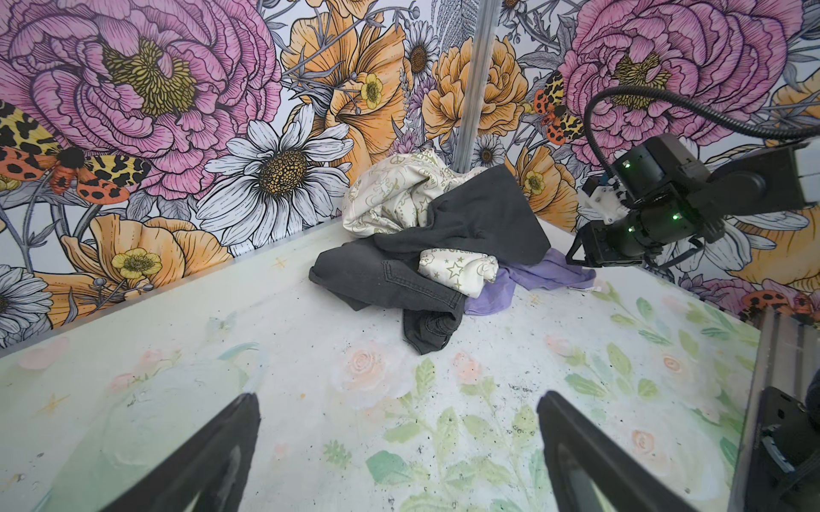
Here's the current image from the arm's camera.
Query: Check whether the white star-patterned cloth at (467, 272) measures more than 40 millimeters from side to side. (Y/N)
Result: Y
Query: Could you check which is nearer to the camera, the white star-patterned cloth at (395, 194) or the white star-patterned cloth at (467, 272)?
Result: white star-patterned cloth at (467, 272)
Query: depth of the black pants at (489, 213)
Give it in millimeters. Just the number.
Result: 560
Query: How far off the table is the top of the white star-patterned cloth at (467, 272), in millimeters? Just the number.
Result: 102
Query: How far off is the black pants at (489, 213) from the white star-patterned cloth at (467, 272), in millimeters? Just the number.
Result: 169
